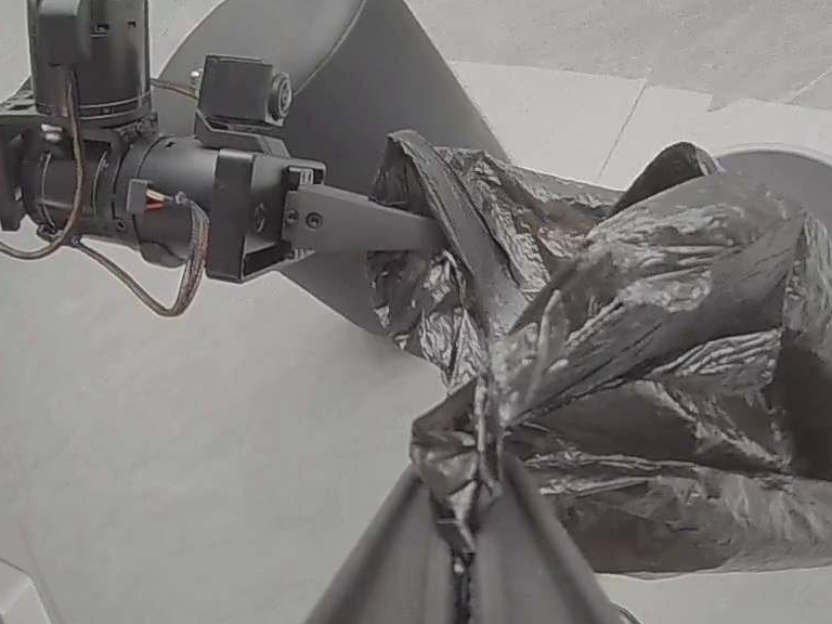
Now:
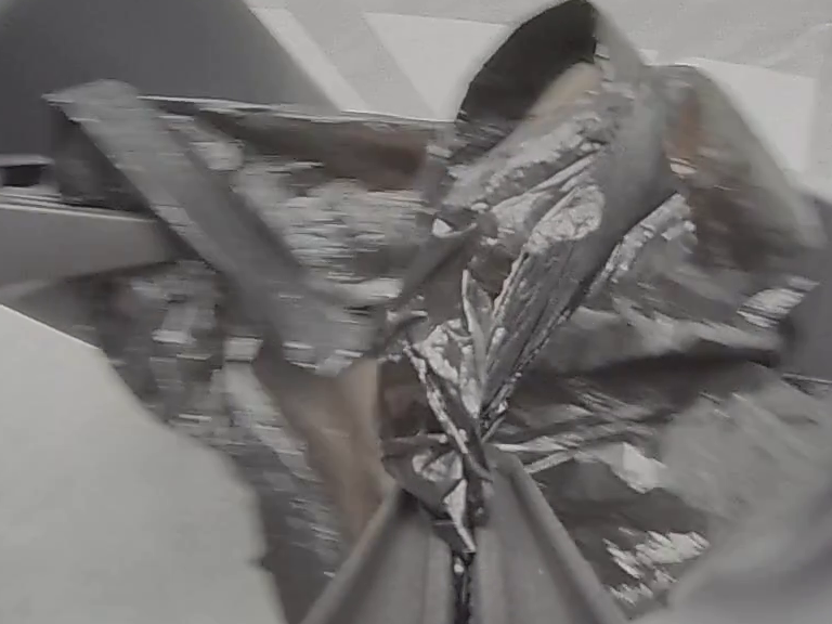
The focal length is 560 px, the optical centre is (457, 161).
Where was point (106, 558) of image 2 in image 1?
[273, 490]
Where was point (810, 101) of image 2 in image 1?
[824, 121]
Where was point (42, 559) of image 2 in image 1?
[205, 501]
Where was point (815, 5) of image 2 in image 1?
[829, 51]
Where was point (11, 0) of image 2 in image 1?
[343, 50]
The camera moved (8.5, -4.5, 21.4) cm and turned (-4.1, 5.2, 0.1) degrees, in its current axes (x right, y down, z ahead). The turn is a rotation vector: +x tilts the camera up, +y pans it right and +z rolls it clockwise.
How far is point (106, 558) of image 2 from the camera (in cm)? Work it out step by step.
Same point in image 1: (273, 490)
Lens distortion: too large to triangulate
Depth by eye ≈ 51.3 cm
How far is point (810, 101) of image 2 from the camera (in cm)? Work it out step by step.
Same point in image 1: (824, 121)
Lens distortion: too large to triangulate
Depth by eye ≈ 47.3 cm
